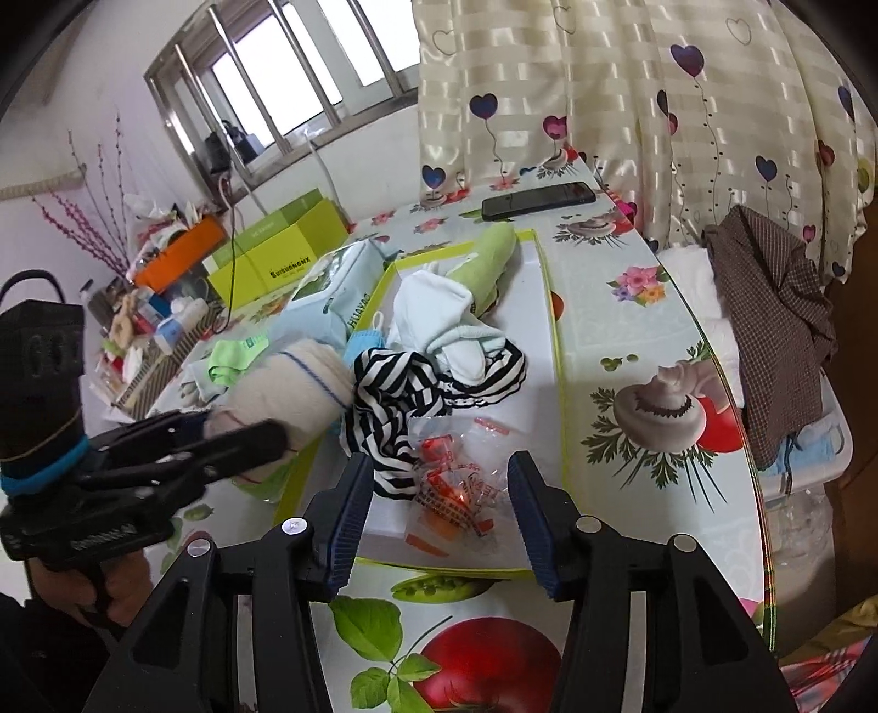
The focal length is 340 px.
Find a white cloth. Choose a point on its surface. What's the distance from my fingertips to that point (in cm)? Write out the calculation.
Where the fingertips would meet: pixel (440, 466), depth ≈ 12.9 cm
White cloth: pixel (434, 323), depth ≈ 18.5 cm
Forward = object depth - fingertip depth = 18.5 - 12.9 = 5.6 cm
Right of the fingertips ≈ -0.3 cm
Down from the fingertips ≈ -6.4 cm
Straight-line distance = √(forward² + right² + down²) = √(5.6² + (-0.3)² + (-6.4)²) = 8.5 cm
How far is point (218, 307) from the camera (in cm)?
63.9
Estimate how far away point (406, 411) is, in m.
0.193
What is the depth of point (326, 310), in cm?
26.6
